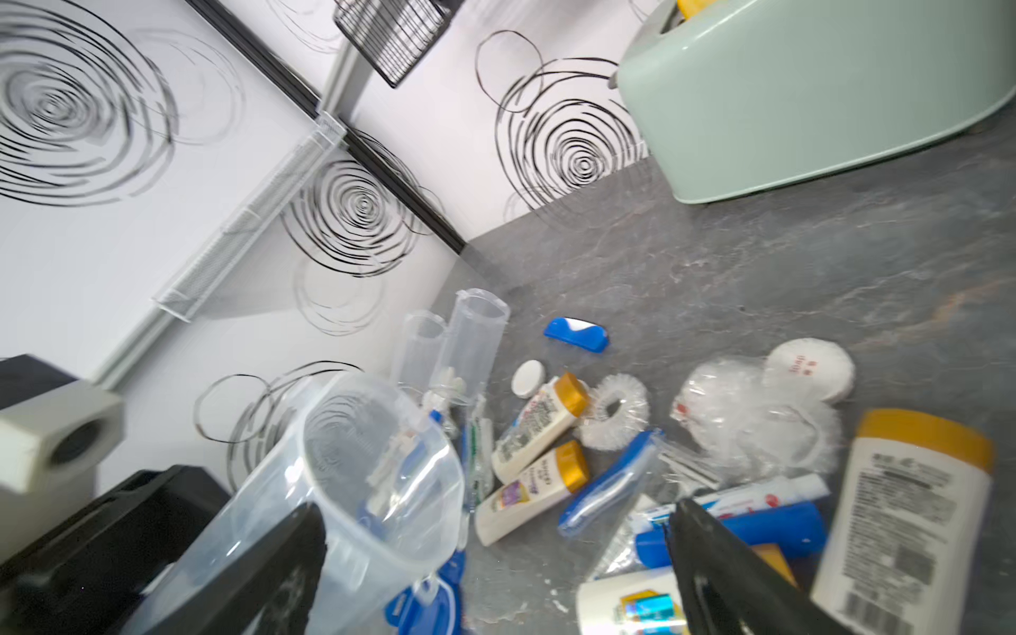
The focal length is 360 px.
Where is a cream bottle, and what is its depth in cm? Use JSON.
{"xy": [555, 477], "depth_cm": 30.1}
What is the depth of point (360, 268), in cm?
83.2
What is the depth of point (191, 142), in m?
0.660
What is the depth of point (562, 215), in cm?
62.4
